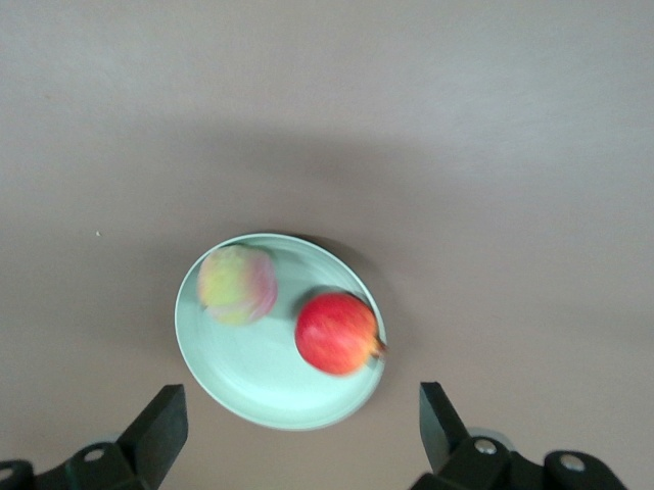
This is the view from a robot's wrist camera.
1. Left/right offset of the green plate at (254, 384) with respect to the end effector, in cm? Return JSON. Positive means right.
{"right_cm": -7.3}
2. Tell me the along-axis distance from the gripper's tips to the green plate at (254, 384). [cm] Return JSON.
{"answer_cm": 28.0}
